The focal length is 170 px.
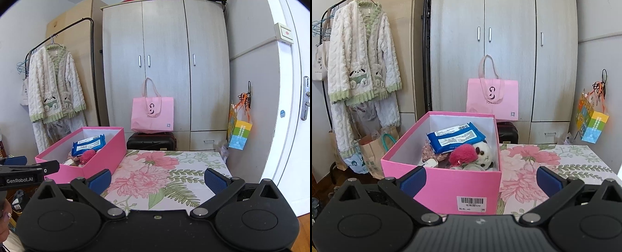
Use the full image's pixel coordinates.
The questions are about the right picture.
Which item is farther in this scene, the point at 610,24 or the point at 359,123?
the point at 359,123

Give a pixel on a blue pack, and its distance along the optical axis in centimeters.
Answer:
(454,137), 41.5 centimeters

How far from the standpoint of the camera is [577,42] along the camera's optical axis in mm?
962

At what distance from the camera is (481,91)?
3.406 feet

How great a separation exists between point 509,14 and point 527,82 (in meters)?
0.485

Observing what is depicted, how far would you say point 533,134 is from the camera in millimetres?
1234

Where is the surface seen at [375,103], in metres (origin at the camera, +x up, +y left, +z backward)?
(0.165, 0.680, -1.145)

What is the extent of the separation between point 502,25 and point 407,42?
0.690 meters

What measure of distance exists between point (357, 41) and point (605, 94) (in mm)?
1451

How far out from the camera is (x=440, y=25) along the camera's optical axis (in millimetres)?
978

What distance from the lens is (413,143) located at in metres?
0.409

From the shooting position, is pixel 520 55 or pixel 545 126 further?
pixel 545 126

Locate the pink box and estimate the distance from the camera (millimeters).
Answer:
[445,185], 263 millimeters

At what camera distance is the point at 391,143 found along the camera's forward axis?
1.143 m

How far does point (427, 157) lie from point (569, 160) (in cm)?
40.6

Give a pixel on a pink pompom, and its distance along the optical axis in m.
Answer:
(463, 155), 0.356 m

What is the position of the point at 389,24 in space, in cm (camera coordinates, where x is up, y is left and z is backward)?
(76.6, 60.4, -105.6)

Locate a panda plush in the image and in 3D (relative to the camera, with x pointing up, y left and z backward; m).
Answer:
(484,155), at (-0.068, -0.041, -0.396)

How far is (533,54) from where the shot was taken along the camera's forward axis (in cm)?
102.6

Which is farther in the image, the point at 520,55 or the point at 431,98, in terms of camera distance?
the point at 431,98

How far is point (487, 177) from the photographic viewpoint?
0.814 ft
